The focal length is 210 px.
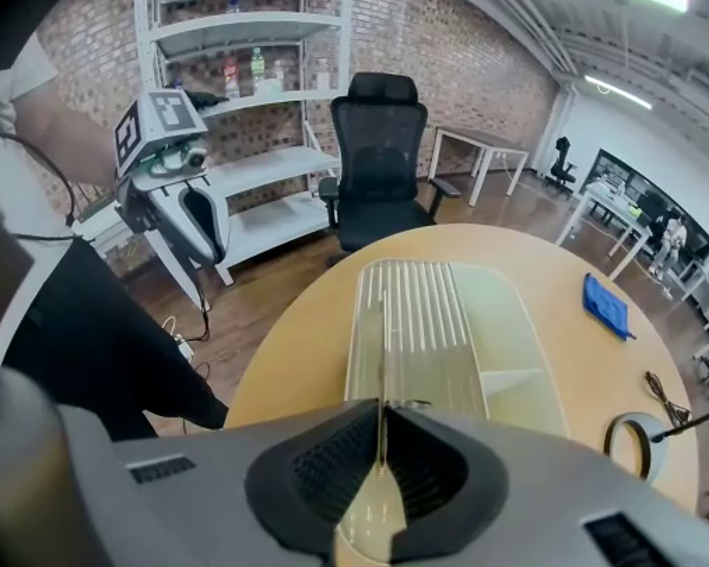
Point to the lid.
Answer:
[382, 349]

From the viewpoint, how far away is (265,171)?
115.1 centimetres

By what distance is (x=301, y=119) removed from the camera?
4.707ft

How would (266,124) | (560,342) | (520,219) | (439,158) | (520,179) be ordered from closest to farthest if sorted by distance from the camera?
(560,342) < (266,124) < (520,219) < (439,158) < (520,179)

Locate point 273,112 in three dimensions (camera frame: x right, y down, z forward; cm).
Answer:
(-63.5, -127.4, 131.4)

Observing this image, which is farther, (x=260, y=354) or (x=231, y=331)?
(x=231, y=331)

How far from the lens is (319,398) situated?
0.220m

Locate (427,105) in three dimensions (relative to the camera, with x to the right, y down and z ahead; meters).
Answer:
(0.703, -1.885, 1.761)

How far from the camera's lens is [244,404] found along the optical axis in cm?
21.6

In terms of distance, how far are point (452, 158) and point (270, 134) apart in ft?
7.271

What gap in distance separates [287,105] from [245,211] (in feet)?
2.899

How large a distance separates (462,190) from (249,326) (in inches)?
104.90

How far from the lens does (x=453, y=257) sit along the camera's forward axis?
15.05 inches

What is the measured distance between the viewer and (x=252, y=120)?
1.284 metres

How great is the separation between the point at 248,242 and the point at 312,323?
125.6cm

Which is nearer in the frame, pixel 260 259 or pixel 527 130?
pixel 260 259

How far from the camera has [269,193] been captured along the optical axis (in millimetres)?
1655

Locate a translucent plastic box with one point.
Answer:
[485, 328]

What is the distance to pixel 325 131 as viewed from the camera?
1.577 meters
